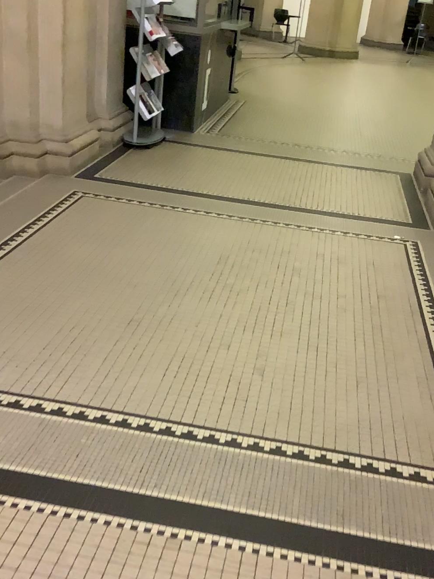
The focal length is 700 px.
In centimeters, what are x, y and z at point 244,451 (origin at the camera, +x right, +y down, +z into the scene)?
(9, 57, 241)

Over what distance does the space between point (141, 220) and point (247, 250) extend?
76 cm

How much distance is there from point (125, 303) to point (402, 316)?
1426 mm

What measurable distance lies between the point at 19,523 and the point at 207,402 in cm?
91

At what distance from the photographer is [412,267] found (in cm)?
435

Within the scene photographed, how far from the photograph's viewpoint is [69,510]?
2033 mm

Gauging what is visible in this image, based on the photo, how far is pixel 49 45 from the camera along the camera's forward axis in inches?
198

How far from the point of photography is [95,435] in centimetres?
240

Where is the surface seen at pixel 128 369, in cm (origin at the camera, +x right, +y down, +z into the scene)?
(-36, 32, 283)

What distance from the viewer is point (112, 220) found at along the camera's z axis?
4512 mm

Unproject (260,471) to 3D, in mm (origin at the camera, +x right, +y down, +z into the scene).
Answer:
(146, 611, 2315)

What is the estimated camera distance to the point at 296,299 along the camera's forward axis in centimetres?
366

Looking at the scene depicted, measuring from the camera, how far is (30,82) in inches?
200

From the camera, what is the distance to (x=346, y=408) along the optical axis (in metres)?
2.72

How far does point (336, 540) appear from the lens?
6.65 ft
